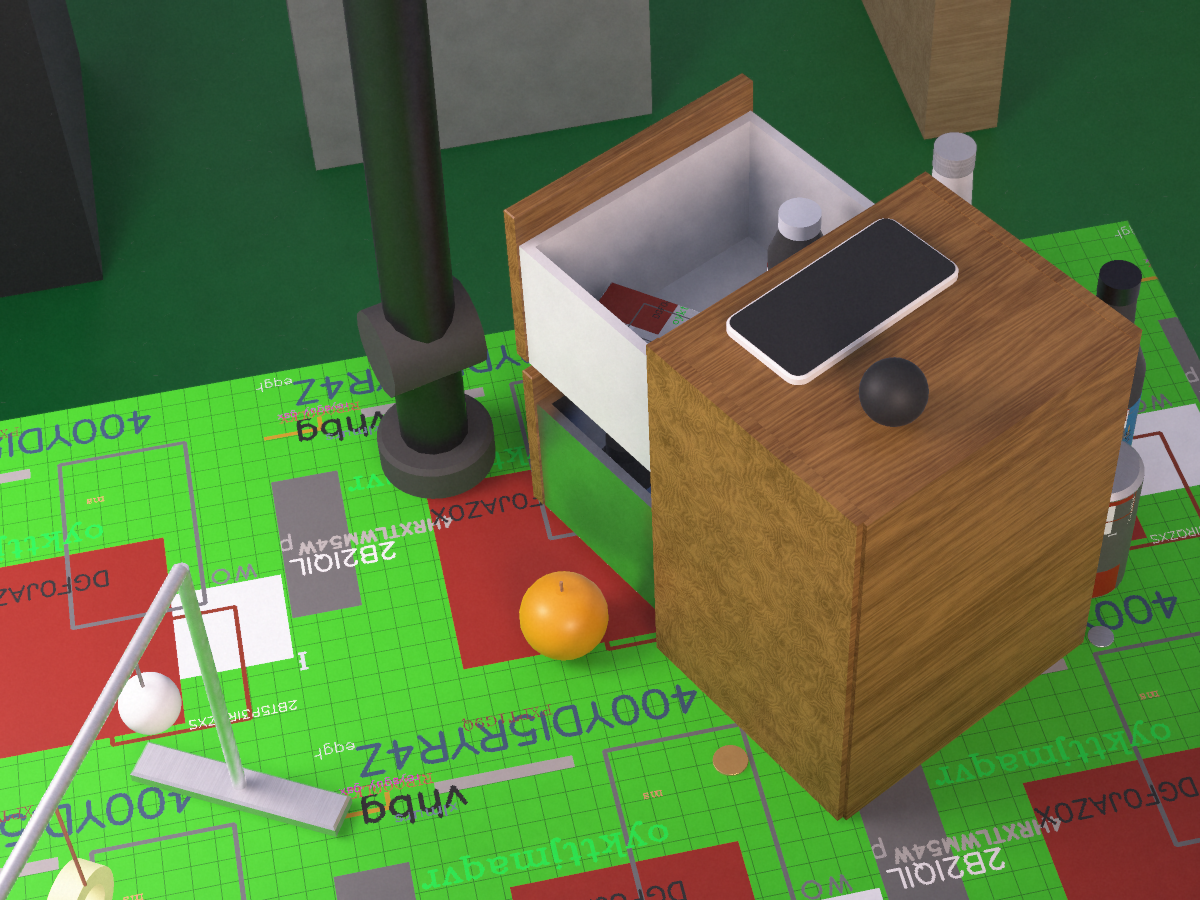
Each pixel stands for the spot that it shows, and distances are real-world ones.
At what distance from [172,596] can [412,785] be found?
29.2 cm

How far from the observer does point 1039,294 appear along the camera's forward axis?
5.184 feet

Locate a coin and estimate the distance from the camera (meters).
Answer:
(1100, 636), 1.800 meters

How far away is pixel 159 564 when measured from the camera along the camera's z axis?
6.175 feet

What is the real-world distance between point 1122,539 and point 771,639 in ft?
1.008

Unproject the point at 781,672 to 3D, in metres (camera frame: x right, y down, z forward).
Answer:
(0.124, 0.152, 1.654)

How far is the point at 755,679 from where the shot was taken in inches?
66.74

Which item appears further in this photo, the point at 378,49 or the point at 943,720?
the point at 943,720

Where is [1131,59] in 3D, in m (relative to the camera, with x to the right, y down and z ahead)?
(0.755, -0.555, 3.442)

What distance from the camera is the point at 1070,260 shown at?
2.061 metres

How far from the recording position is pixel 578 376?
1.717 metres

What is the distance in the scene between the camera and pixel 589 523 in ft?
6.037

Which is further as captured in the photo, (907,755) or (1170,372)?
(1170,372)

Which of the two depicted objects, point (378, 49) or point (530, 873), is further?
point (530, 873)

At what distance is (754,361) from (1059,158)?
1.872 metres

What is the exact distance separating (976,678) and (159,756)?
0.588m

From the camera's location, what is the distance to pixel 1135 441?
192.6 centimetres

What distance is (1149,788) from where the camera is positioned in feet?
5.625
